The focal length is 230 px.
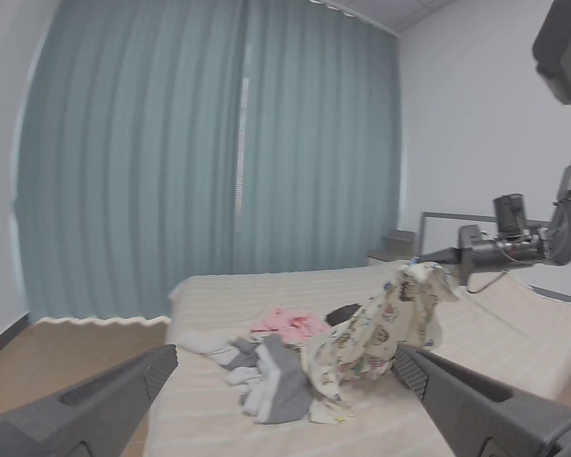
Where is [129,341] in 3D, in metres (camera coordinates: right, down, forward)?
(-1.027, 0.738, 1.252)

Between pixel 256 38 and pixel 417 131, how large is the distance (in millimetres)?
1699

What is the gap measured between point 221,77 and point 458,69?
200.1 cm

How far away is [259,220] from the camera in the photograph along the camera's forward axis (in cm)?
175.7

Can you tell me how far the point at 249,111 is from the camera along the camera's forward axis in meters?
1.63

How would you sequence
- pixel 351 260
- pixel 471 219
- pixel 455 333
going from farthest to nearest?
pixel 351 260
pixel 471 219
pixel 455 333

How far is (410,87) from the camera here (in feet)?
6.65

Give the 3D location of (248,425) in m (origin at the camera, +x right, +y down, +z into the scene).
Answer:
(-0.079, 0.411, 0.392)

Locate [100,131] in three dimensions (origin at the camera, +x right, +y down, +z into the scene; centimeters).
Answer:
(-128.4, -67.6, 128.7)

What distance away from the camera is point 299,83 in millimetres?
1754

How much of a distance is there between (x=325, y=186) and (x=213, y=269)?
1.13m

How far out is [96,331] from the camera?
128.2cm

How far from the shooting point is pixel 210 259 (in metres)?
1.66

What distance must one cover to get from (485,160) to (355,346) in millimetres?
1838

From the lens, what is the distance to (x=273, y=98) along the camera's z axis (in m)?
1.69

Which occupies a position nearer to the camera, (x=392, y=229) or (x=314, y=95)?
(x=314, y=95)

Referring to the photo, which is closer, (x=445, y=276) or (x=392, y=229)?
(x=445, y=276)

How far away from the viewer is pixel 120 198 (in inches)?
55.43

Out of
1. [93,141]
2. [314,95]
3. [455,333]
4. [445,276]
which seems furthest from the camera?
[314,95]

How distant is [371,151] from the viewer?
6.836 feet

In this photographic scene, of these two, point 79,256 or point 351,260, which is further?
point 351,260

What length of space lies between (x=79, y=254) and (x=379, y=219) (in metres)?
2.60

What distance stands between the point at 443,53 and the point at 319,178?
1738 mm
